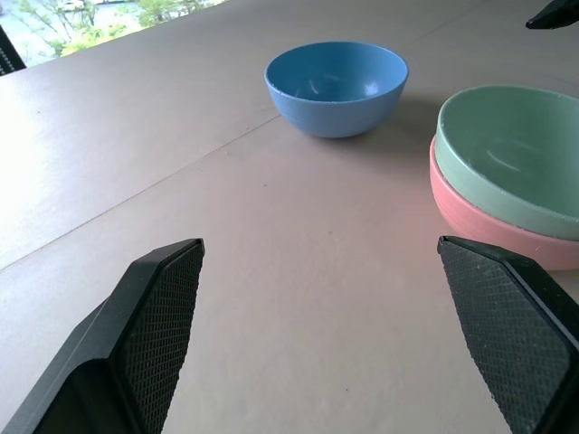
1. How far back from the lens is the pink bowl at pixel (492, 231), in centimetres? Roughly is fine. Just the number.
20
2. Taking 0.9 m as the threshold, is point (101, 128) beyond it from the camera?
No.
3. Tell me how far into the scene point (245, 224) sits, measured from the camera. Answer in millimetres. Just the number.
279
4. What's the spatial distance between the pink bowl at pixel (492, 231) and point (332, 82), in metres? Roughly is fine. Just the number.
0.25
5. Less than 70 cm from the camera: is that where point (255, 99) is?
Yes.
